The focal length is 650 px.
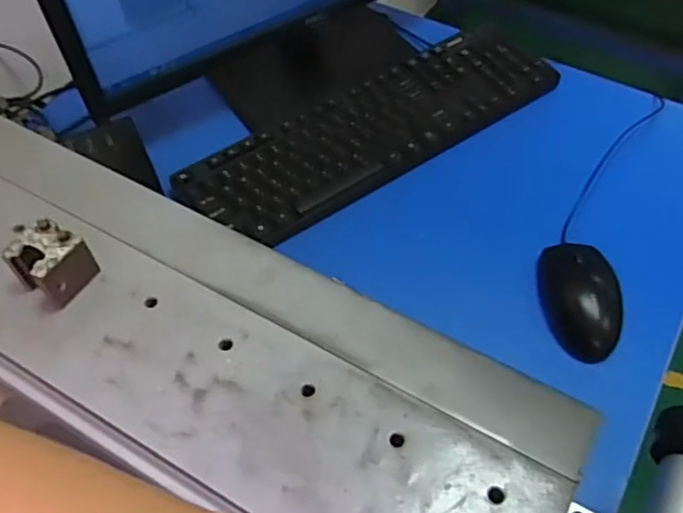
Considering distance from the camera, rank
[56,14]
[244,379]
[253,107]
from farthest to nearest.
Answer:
[253,107]
[56,14]
[244,379]

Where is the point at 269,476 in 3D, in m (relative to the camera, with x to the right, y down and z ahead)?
(-0.033, 0.101, 0.299)

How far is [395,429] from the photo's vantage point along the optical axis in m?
0.311

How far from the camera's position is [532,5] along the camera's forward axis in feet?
5.155

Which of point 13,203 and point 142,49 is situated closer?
point 13,203

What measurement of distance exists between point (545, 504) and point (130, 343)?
21.5cm

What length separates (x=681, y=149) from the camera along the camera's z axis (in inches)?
25.59

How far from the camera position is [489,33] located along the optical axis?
0.751 meters

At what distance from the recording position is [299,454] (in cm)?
30.4

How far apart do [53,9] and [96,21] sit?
0.037 m

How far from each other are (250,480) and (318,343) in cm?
7.6

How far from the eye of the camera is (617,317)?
21.40 inches

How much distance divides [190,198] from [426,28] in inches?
13.55

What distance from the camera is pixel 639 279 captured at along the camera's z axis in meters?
0.622

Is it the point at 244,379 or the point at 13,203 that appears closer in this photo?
the point at 244,379

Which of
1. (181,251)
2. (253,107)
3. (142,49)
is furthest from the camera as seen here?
(253,107)

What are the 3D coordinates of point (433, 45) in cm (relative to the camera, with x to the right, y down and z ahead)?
(10.3, -23.6, 73.3)

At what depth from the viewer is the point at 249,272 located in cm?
36.1

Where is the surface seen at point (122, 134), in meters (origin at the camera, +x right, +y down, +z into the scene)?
(-0.221, -0.123, 0.657)

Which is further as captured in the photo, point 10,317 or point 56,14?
point 56,14

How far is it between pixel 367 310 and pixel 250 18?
0.406m

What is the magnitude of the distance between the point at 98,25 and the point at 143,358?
1.166 ft

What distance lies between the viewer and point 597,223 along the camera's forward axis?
26.93 inches
